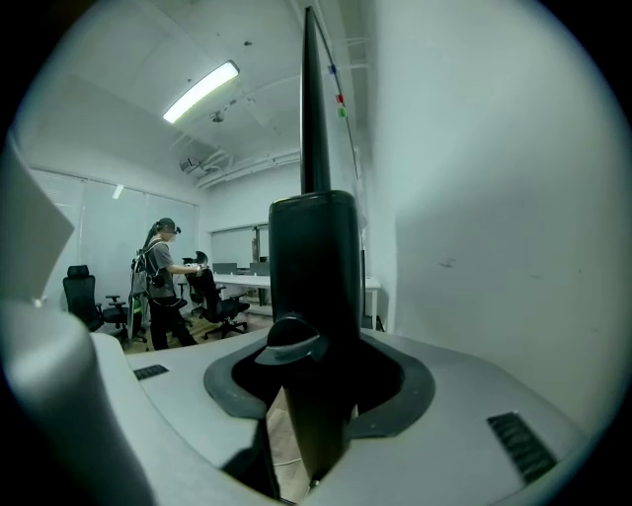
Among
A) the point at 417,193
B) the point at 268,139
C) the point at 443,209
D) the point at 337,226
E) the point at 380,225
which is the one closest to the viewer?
the point at 337,226

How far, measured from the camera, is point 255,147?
274.1 cm

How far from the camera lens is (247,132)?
7.770 feet

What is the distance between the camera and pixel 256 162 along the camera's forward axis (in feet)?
7.756

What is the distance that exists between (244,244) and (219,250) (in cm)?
75.9

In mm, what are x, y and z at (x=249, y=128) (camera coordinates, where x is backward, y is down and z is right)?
(-2281, -2428, -1345)

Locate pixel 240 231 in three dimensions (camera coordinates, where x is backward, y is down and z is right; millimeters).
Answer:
(-2952, -446, -1647)

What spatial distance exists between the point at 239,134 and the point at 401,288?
377.0 centimetres

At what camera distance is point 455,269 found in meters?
0.459

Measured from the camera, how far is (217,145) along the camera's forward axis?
250.7 centimetres

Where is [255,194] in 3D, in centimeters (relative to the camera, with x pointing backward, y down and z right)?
(-280.9, -119.7, -128.1)

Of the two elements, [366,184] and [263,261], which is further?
[263,261]

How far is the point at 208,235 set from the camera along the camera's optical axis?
3128 mm

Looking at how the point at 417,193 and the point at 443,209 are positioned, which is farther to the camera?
the point at 417,193

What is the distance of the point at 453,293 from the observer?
46.2cm

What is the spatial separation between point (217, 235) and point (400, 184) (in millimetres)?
3642

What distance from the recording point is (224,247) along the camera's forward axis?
3.051 metres

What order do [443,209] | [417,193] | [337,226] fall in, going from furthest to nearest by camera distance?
[417,193], [443,209], [337,226]

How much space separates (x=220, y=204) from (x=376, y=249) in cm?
344.7

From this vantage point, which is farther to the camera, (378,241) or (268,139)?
(268,139)

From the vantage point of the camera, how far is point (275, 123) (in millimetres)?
2244

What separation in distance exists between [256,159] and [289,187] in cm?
81.4

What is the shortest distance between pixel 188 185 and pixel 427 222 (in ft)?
13.787
